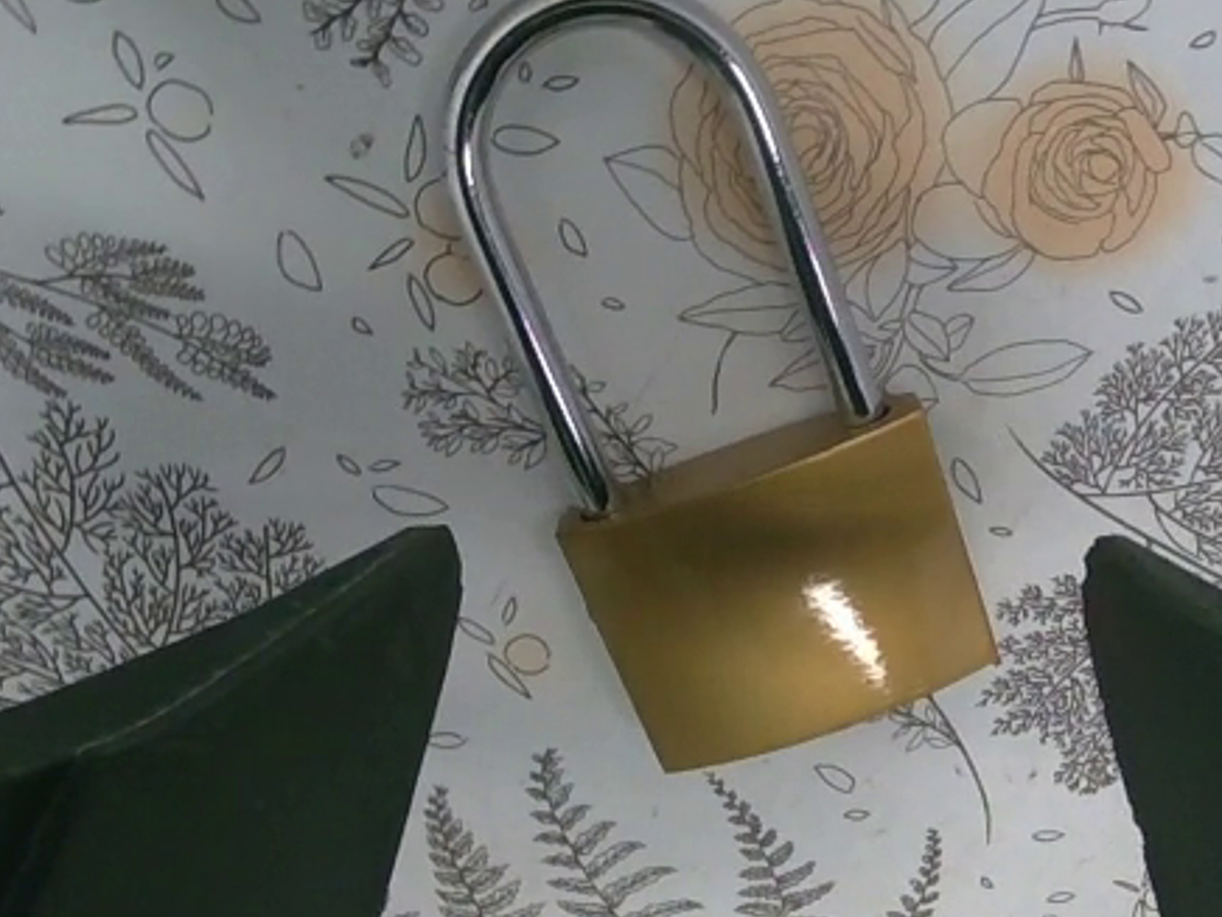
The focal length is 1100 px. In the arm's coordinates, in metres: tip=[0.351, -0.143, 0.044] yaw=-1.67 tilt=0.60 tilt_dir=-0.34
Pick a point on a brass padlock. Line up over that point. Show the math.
Brass padlock: at (783, 593)
Spot straight below the gripper: (757, 536)
Error right in the picture ~ 0.004 m
Error up in the picture ~ -0.009 m
Picture right, in the arm's axes = (cos(yaw), sin(yaw)) = (cos(-1.67), sin(-1.67)) = (-0.099, -0.995)
Picture up, in the arm's axes = (-sin(yaw), cos(yaw)) = (0.995, -0.099)
Move = error right * picture right + error up * picture up = 0.004 * (-0.099, -0.995) + (-0.009) * (0.995, -0.099) = (-0.009, -0.003) m
Target = tip + move = (0.351, -0.143) + (-0.009, -0.003) = (0.342, -0.146) m
Distance to move = sqrt((-0.009)**2 + (-0.003)**2) = 0.009 m
Already lined up (within 0.02 m)? 0.009 < 0.02, so yes
